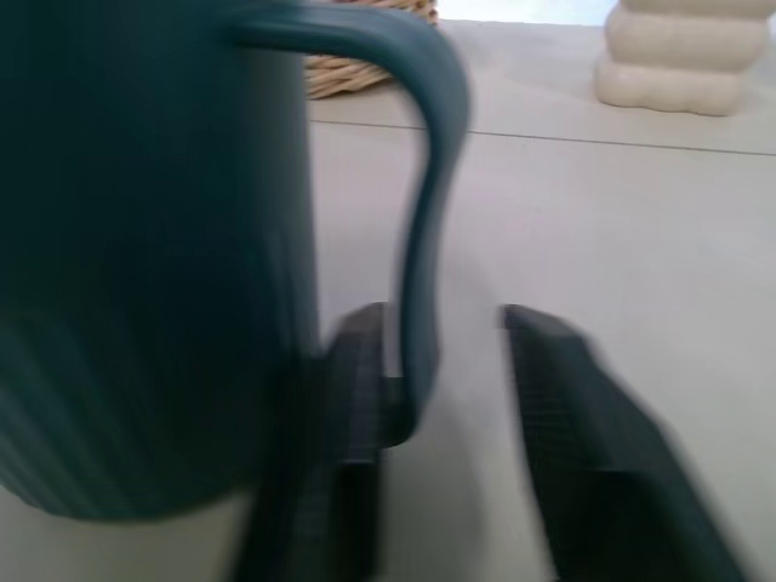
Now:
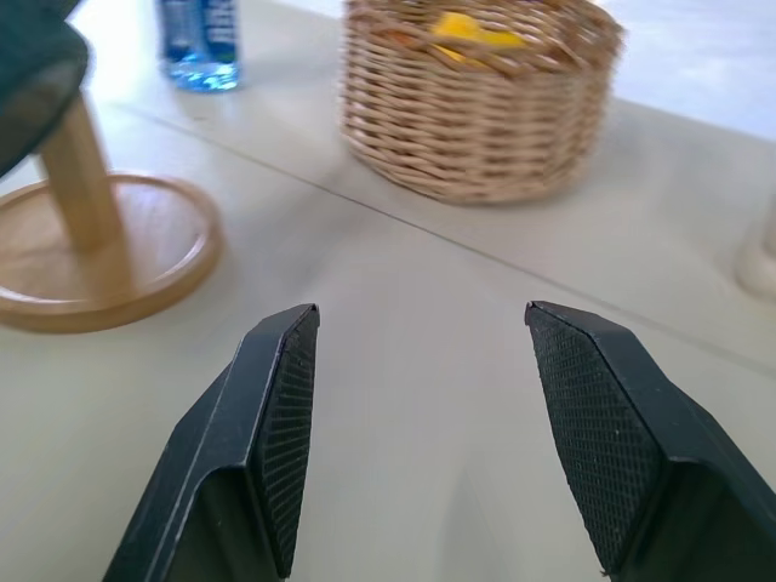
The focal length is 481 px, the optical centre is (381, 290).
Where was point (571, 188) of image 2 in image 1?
hidden
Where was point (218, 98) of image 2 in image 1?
out of view
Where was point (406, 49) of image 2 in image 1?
out of view
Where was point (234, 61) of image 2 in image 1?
out of view
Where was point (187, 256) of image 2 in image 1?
out of view
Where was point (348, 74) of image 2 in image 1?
out of view
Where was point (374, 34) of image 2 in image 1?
out of view
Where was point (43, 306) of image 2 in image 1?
out of view
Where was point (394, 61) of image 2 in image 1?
out of view
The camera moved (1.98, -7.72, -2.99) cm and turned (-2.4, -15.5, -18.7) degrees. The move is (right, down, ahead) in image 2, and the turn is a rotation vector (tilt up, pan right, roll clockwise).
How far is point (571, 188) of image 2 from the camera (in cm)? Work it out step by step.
Match in image 1: hidden, so can't triangulate
Depth ~ 35.5 cm
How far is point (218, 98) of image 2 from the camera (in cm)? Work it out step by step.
Match in image 1: out of view, so can't triangulate
Depth ~ 43.1 cm
